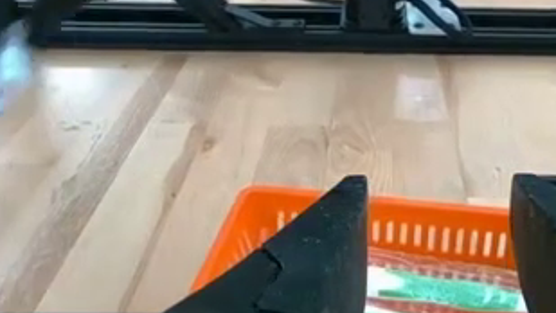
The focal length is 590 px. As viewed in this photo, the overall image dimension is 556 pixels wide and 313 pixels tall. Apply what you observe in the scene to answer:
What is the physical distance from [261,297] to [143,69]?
19.77 inches

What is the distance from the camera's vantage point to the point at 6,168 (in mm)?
434

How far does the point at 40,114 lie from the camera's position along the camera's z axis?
49.0cm

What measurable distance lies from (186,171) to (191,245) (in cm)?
7.1

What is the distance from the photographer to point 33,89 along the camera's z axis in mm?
527

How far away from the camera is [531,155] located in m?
0.40

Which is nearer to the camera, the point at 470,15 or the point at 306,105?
the point at 306,105

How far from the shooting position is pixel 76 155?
1.445 ft

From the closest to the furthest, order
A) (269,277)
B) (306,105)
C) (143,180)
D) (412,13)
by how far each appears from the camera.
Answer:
(269,277), (143,180), (306,105), (412,13)

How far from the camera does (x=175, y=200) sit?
0.39 metres

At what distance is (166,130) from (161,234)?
0.372 feet

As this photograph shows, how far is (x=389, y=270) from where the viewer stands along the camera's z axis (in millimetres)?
265

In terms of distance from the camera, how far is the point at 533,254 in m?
0.09

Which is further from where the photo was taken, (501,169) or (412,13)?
(412,13)

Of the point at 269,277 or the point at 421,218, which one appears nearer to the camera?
the point at 269,277

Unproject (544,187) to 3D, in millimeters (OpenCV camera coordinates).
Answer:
(45, 6, 92)

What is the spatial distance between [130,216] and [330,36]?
0.26 metres

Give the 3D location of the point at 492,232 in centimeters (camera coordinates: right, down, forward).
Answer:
(10.5, 3.8, 27.7)

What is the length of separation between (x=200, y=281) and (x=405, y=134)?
226mm

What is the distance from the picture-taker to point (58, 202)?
39.9cm

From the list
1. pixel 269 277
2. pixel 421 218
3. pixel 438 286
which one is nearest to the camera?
pixel 269 277

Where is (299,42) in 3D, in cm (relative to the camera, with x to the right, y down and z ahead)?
(2.2, -10.8, 54.8)

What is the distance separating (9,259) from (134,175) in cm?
8.9
